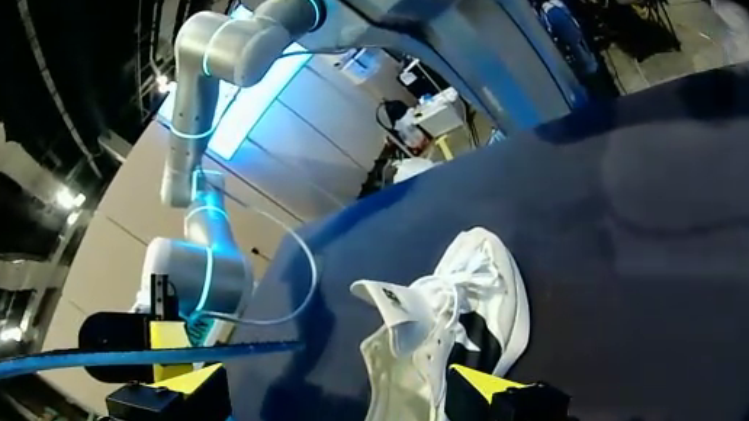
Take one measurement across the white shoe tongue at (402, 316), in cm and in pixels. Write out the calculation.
Physical size ≈ 5.5 cm
Edges: (378, 281), (420, 343)
Apparent size = √((420 − 378)² + (343 − 281)²) = 75 px
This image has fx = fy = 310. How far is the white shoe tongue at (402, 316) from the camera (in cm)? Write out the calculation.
Distance from the camera = focal length × physical size / apparent size = 310 × 5.5 / 75 = 22.7 cm
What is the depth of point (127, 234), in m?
1.895
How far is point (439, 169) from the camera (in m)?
0.556
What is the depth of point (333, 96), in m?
2.638
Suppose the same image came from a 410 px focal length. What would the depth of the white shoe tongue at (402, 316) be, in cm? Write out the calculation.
Distance from the camera = focal length × physical size / apparent size = 410 × 5.5 / 75 = 30.1 cm
